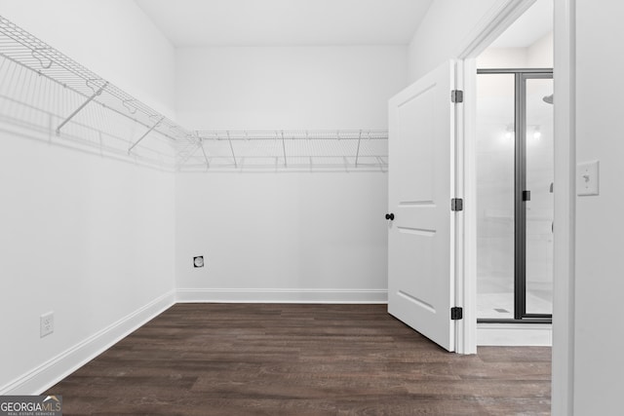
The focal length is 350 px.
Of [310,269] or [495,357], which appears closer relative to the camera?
[495,357]

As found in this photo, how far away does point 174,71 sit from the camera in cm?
370

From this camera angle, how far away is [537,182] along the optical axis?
3078 millimetres

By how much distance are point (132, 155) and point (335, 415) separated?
2.41 metres

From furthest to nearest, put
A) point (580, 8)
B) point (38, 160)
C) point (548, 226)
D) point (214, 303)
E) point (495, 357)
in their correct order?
point (214, 303) > point (548, 226) > point (495, 357) > point (38, 160) > point (580, 8)

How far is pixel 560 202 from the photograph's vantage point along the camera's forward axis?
1.37 metres

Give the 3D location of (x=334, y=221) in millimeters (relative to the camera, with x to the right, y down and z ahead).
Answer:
(241, 143, 3705)

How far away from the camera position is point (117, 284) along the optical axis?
8.64 feet

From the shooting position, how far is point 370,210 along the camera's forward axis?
370cm

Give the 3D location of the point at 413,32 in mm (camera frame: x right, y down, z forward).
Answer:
(995, -1714, 3443)

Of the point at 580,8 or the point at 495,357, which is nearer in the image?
the point at 580,8

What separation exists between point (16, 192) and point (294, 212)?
2354 mm

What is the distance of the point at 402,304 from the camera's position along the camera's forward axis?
3.03 metres

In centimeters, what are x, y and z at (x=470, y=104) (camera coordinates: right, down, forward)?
(109, -71, 243)

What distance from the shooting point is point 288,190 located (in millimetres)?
3719

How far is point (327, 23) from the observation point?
3.27 metres

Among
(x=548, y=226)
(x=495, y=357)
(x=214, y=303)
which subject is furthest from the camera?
(x=214, y=303)

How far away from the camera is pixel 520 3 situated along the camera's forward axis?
1.79 metres

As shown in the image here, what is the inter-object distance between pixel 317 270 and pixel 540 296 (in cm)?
204

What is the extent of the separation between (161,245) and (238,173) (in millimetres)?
1043

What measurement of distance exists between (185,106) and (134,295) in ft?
6.51

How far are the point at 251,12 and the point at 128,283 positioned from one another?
2495mm

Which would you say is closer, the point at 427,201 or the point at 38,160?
the point at 38,160
